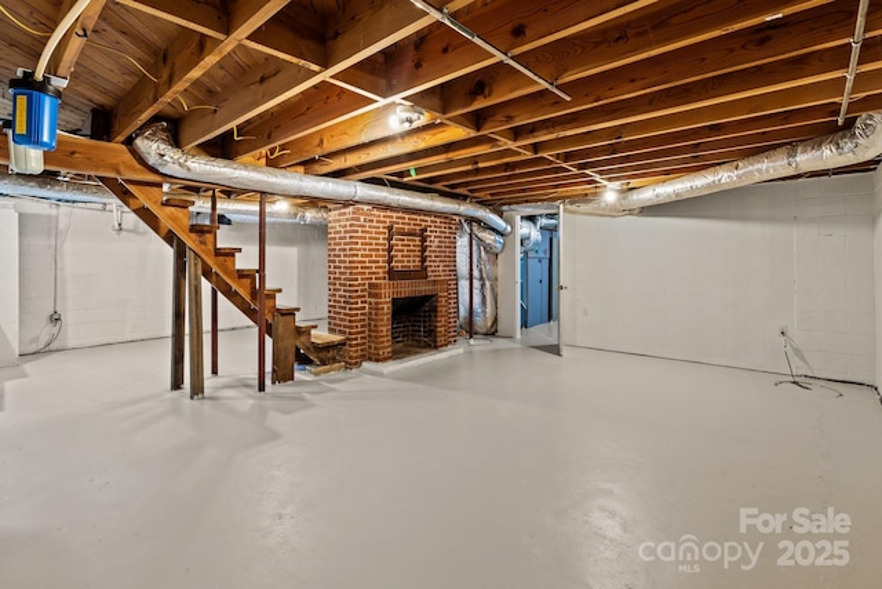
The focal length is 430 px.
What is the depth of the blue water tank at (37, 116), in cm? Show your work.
Endpoints: (31, 72), (31, 148)
Actual size ≈ 28.7 cm
Apparent size = 148 - 72 = 76 px
Depth = focal length * actual size / apparent size = 430 * 28.7 / 76 = 162.4 cm
